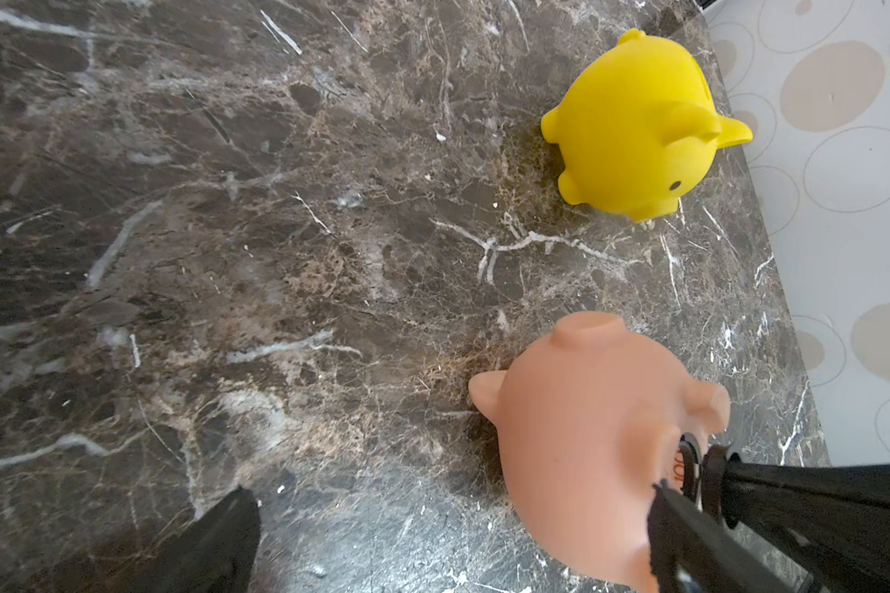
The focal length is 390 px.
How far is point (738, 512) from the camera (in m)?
0.153
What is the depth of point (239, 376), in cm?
17.3
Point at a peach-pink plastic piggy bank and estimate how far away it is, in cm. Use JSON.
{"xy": [594, 403], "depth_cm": 16.7}
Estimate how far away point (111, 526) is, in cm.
14.2
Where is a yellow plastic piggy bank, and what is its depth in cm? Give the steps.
Location: (638, 128)
Edge pixels: (579, 76), (688, 191)
Span in pixels = √((688 − 579)² + (191 − 76)²) = 158 px
Real span ≈ 10.8 cm
Distance = focal length × real span / span in pixels = 390 × 10.8 / 158 = 26.7 cm
